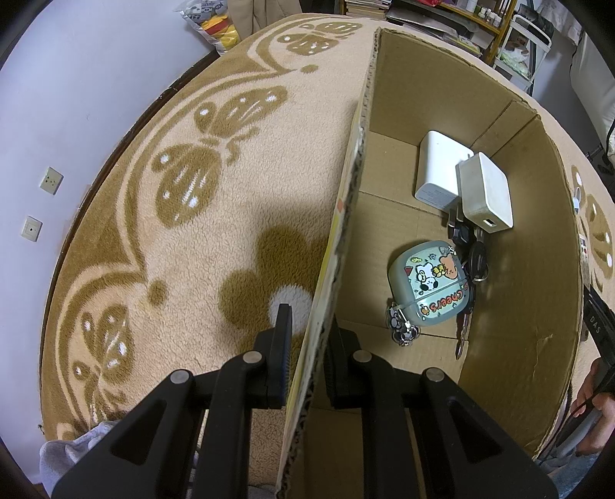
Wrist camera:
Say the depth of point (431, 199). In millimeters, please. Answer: 166
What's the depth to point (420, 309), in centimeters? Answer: 13.3
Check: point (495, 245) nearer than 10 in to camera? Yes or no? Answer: yes
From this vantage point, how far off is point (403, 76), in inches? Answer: 4.8
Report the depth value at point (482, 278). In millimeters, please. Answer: 148
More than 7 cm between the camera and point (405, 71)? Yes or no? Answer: yes
